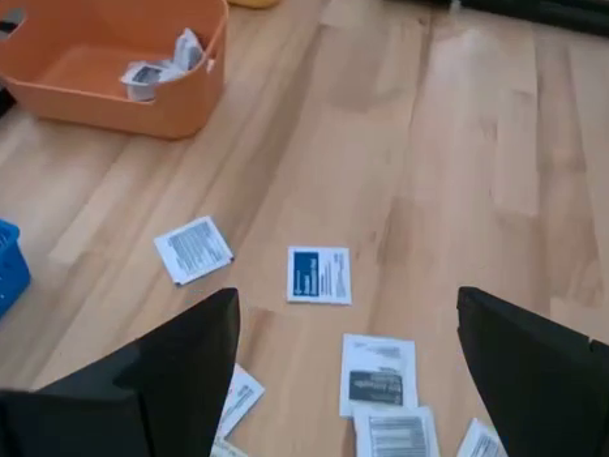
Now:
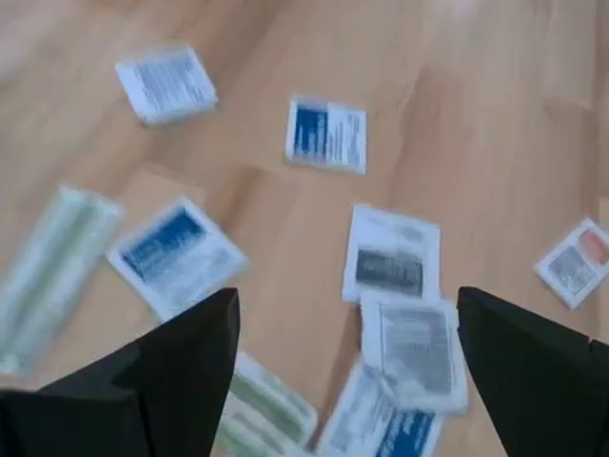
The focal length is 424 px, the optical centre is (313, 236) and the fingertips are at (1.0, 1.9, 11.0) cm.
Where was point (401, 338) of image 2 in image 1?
[387, 444]
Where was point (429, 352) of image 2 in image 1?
[411, 454]
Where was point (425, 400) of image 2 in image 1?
out of view
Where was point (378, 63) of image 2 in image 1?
[357, 203]
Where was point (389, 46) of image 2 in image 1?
[364, 186]
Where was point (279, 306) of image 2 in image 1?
[290, 427]
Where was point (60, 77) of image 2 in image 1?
[115, 256]
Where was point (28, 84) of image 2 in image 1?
[92, 265]
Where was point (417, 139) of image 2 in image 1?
[393, 266]
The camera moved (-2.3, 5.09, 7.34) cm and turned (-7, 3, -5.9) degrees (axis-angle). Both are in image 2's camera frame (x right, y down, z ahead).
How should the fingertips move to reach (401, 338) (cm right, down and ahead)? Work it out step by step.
In image 1: (387, 444)
Lens distortion: small
Without the rotation = (387, 444) rotated by (7, -3, 5.9) degrees = (343, 387)
Shift in x = 343 − 401 = -58 px
Pixels from centre = 343 − 313 = 30 px
Depth = (focal length × move right − pixels from centre × move ahead) / shift = (424 × (-2.3) − 30 × 7.34) / (-58) = (-975.2 − 220.2) / (-58) = -1195.4 / (-58) = 20.6 cm
Right of the camera = (x − centre x) × depth / focal length = (401 − 313) × 20.6 / 424 = 4.3 cm
Down from the camera = (y − centre y) × depth / focal length = (338 − 236) × 20.6 / 424 = 5.0 cm
Offset = (right, down, depth) − fingertips = (4.3, 5.0, 20.6) − (1.0, 1.9, 11.0) = (3.3, 3.1, 9.6) cm
Would closing now pinch that exact spot? no
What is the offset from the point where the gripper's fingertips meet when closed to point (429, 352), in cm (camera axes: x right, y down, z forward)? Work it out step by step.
In image 1: (411, 454)
Lens distortion: small
Without the rotation = (411, 454) rotated by (7, -3, 5.9) degrees = (364, 398)
Shift in x = 364 − 429 = -65 px
Pixels from centre = 364 − 313 = 51 px
Depth = (focal length × move right − pixels from centre × move ahead) / shift = (424 × (-2.3) − 51 × 7.34) / (-65) = (-975.2 − 374.34) / (-65) = -1349.54 / (-65) = 20.8 cm
Right of the camera = (x − centre x) × depth / focal length = (429 − 313) × 20.8 / 424 = 5.7 cm
Down from the camera = (y − centre y) × depth / focal length = (352 − 236) × 20.8 / 424 = 5.7 cm
Offset = (right, down, depth) − fingertips = (5.7, 5.7, 20.8) − (1.0, 1.9, 11.0) = (4.7, 3.8, 9.8) cm
Would closing now pinch that exact spot? no
